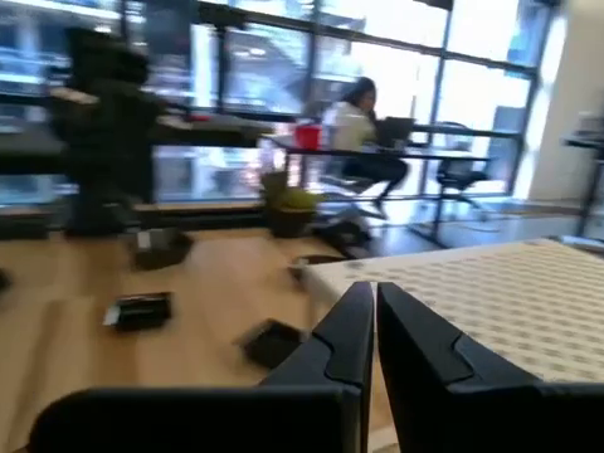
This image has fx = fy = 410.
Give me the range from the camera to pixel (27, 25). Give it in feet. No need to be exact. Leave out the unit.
10
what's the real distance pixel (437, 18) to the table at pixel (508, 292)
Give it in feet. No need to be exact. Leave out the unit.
14
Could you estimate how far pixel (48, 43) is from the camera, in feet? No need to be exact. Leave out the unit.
10
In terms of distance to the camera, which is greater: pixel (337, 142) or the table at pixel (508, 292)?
pixel (337, 142)
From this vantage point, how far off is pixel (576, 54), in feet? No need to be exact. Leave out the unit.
13
